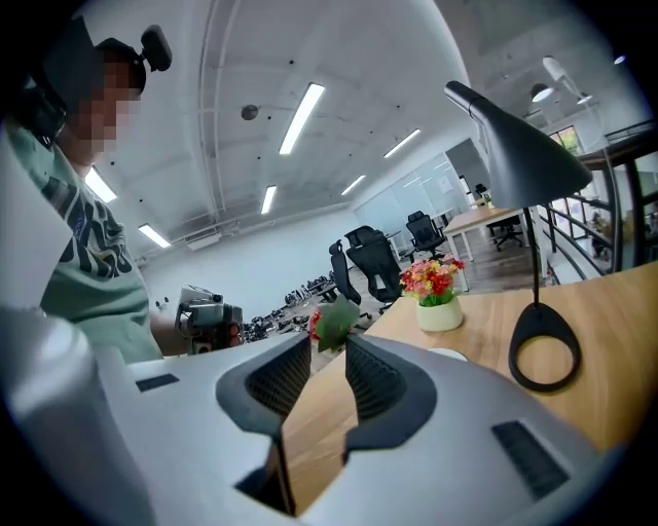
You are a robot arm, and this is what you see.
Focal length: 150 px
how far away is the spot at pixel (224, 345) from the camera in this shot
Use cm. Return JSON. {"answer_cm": 22}
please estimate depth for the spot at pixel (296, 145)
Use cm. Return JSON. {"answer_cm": 312}
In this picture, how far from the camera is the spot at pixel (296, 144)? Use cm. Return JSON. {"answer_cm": 309}
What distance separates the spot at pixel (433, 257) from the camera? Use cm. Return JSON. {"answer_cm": 262}
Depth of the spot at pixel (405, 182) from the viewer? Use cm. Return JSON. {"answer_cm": 462}
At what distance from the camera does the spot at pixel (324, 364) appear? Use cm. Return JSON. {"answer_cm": 149}
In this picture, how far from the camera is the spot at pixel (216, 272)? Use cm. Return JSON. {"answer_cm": 400}
